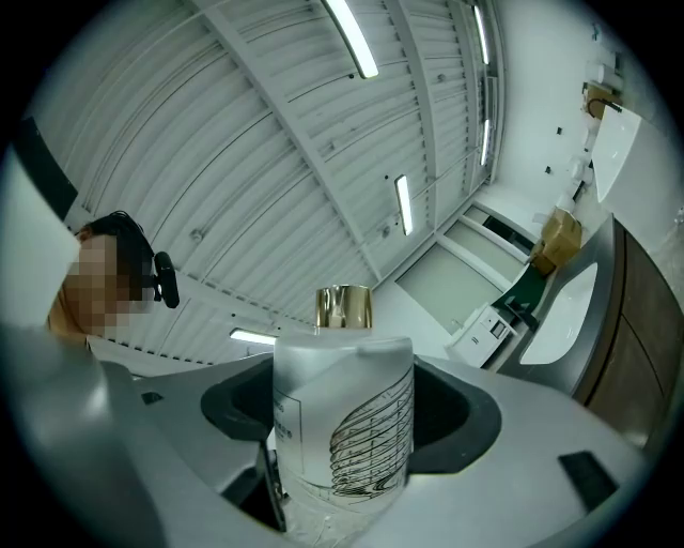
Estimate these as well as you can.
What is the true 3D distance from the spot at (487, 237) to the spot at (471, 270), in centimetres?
112.4 centimetres
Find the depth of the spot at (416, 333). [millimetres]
3101 millimetres
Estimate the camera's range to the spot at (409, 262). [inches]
152.7 inches
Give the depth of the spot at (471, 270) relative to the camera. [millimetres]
3282 millimetres
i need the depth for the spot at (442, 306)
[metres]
3.217 metres
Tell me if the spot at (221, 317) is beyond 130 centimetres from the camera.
Yes
